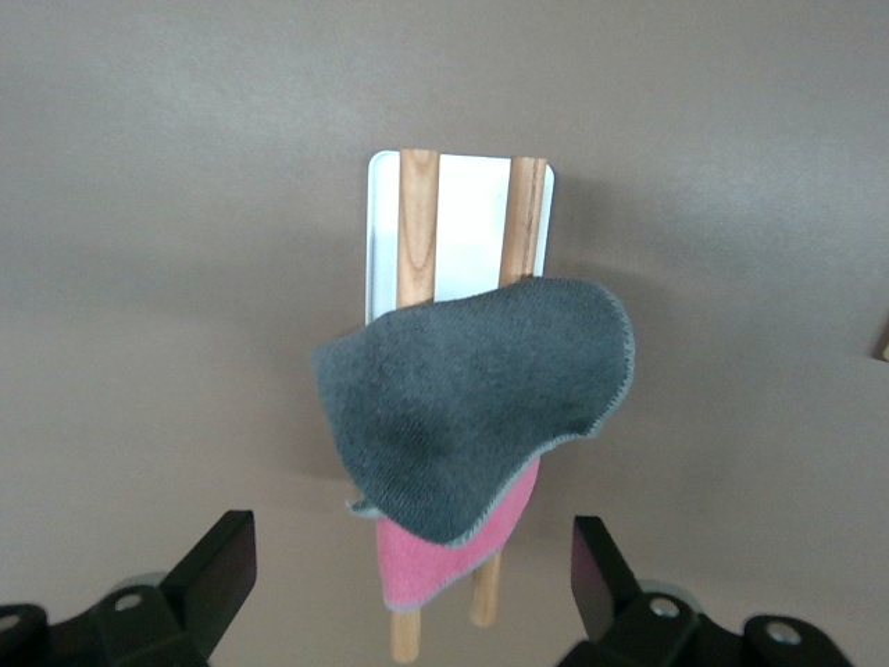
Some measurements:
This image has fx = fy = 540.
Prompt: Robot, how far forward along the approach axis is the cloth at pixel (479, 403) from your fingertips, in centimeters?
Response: 5.3 cm more.

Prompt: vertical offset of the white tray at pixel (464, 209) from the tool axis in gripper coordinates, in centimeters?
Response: The gripper should go 12.4 cm up.

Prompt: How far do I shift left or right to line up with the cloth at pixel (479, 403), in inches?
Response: Maybe 0.9 in right.

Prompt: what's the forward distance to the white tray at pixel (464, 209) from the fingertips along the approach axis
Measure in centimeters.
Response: About 15.8 cm, forward only.

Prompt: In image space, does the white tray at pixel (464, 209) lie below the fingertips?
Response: No.

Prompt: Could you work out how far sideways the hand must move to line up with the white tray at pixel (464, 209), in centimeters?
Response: It's 1.9 cm right.

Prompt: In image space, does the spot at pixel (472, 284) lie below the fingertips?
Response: No.

